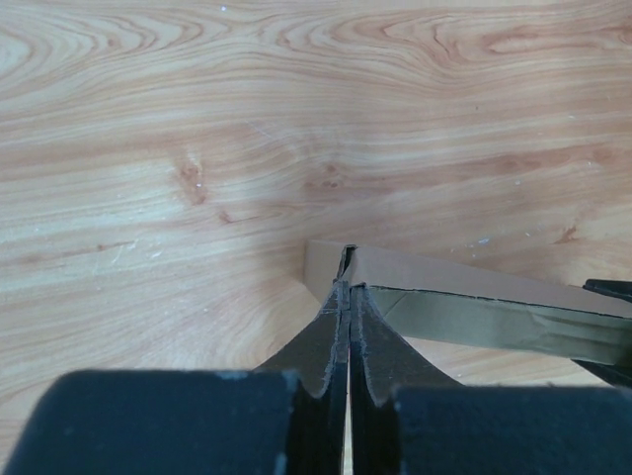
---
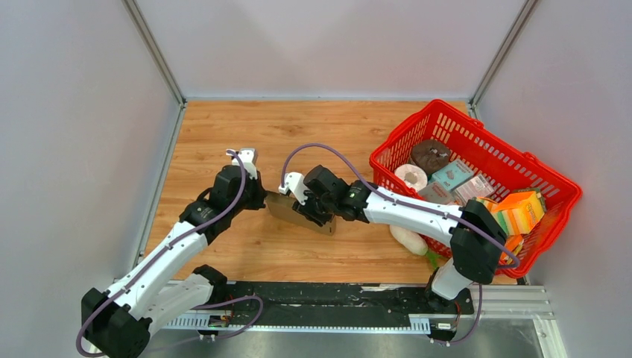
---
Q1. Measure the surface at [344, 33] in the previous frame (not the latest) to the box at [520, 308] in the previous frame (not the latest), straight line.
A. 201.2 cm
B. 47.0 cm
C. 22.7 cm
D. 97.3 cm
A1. C

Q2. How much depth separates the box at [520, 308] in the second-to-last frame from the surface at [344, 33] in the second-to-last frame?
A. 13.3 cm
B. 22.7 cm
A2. A

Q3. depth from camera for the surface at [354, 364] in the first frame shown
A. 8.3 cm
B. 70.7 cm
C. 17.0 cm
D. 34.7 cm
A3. A

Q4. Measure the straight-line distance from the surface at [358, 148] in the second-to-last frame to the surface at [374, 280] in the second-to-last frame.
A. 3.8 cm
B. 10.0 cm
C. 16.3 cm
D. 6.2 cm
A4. C

